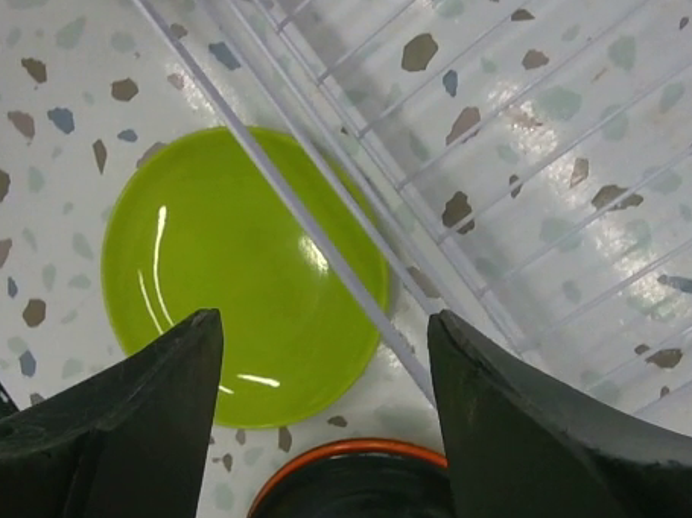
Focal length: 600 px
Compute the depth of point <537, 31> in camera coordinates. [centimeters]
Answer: 26.7
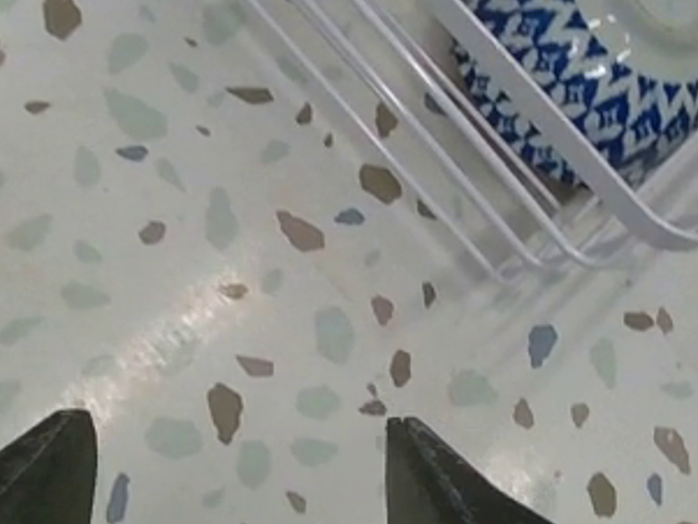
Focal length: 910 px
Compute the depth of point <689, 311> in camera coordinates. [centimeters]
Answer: 38.8
